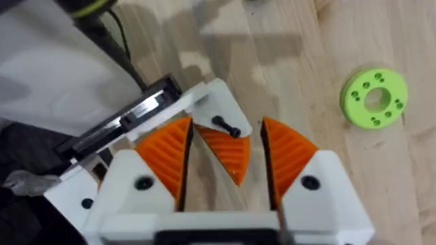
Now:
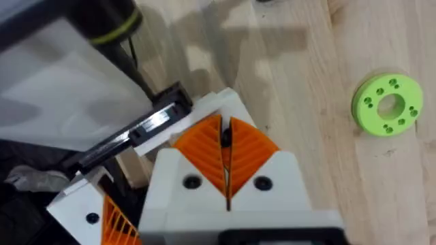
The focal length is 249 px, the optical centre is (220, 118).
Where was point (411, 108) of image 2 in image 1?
[397, 101]
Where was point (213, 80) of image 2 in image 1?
[205, 75]
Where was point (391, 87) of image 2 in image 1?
[376, 81]
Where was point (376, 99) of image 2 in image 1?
[363, 92]
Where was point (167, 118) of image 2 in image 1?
[157, 104]
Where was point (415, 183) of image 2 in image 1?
[404, 175]
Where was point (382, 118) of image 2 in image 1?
[369, 111]
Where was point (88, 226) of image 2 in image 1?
[82, 211]
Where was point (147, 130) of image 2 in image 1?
[137, 116]
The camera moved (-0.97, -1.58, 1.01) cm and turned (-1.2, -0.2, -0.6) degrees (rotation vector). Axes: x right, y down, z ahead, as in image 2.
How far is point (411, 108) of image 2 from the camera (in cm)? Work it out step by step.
Same point in image 1: (397, 101)
Lens distortion: small
Corrected for the turn = (397, 101) rotated by (1.2, 0.2, 0.6) degrees = (399, 98)
Parallax in x = 399 - 411 = -12 px
Pixels from centre = 399 - 220 = 179 px
Depth = (focal length * move right - pixels from centre * move ahead) / parallax = (249 * (-0.97) - 179 * 1.01) / (-12) = (-241.53 - 180.79) / (-12) = -422.32 / (-12) = 35.2 cm
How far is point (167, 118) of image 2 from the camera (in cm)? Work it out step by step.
Same point in image 1: (157, 104)
Lens distortion: small
Corrected for the turn = (157, 104) rotated by (1.2, 0.2, 0.6) degrees = (158, 98)
Parallax in y = 98 - 118 = -20 px
Pixels from centre = 98 - 118 = -20 px
Depth = (focal length * move down - pixels from centre * move ahead) / parallax = (249 * (-1.58) - (-20) * 1.01) / (-20) = (-393.42 - (-20.2)) / (-20) = -373.22 / (-20) = 18.7 cm
